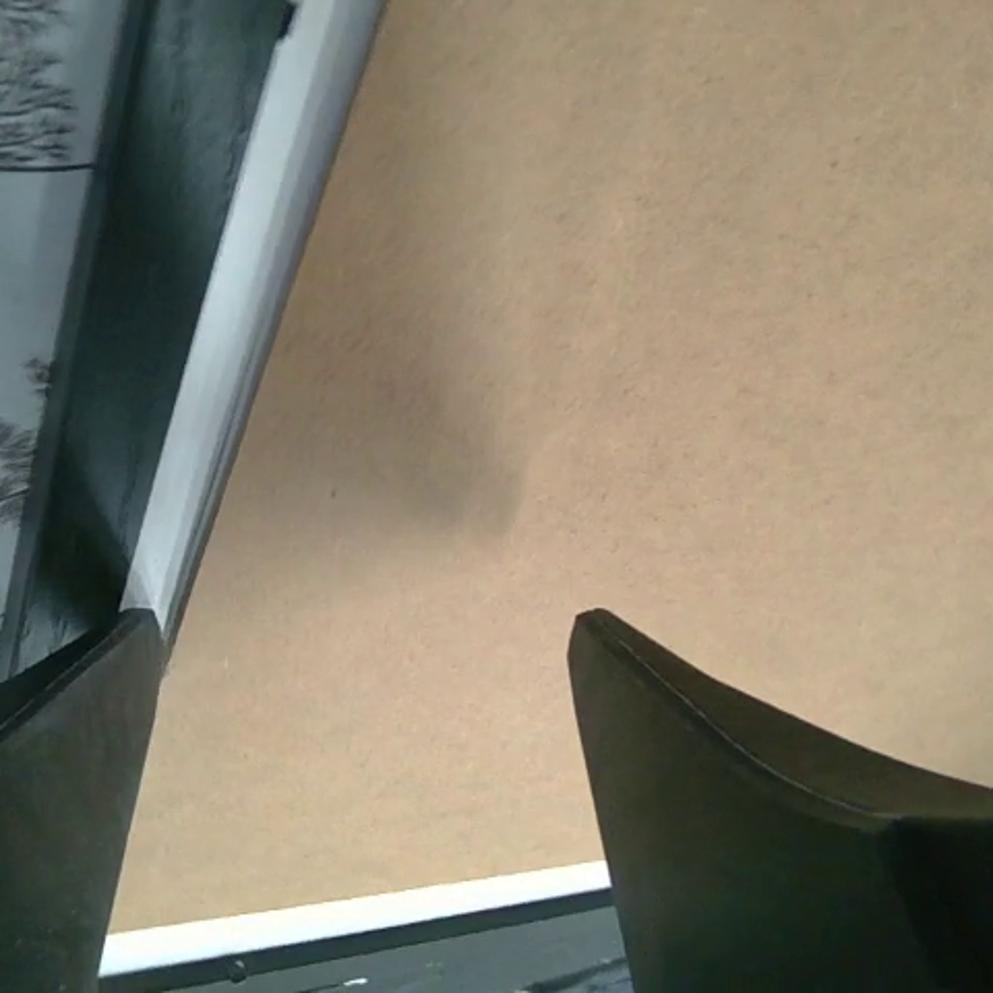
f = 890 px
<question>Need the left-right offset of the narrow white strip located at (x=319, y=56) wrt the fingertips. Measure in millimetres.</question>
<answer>6 millimetres left</answer>
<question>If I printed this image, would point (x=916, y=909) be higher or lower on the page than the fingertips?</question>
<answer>lower</answer>
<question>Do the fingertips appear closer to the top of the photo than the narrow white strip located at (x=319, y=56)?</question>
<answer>no</answer>
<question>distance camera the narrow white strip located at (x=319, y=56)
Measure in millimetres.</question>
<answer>roughly 116 millimetres</answer>
